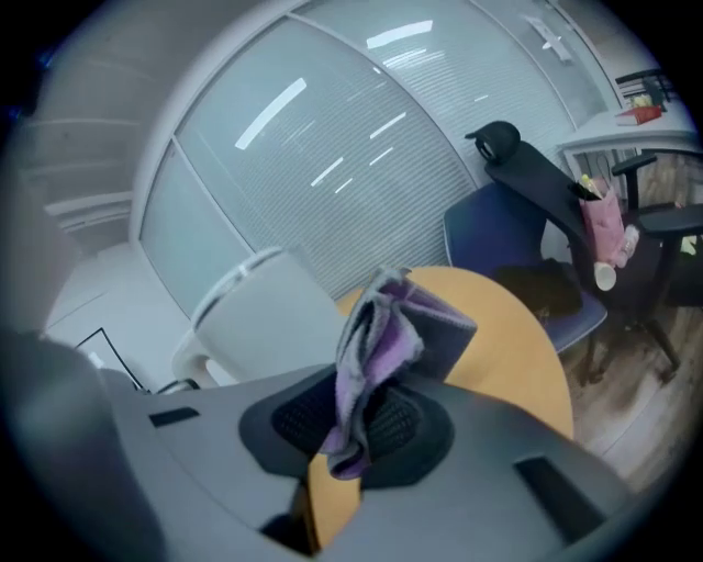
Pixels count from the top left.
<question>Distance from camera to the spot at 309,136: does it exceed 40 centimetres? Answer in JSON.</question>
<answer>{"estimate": true}</answer>
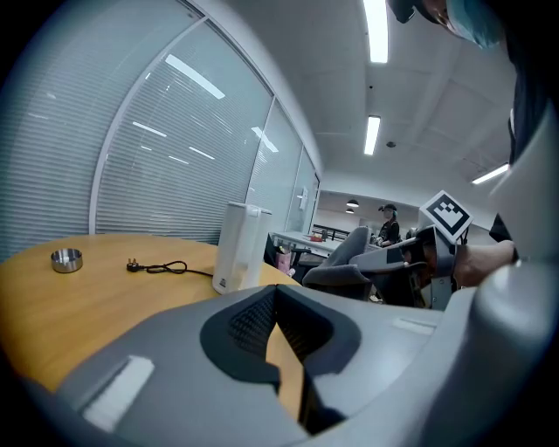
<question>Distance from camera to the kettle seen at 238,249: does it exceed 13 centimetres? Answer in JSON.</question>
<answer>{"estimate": true}</answer>
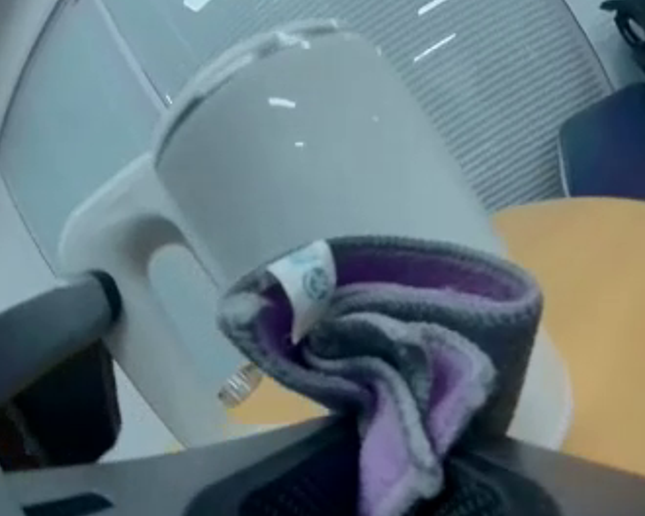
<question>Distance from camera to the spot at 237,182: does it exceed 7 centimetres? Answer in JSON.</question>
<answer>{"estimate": true}</answer>
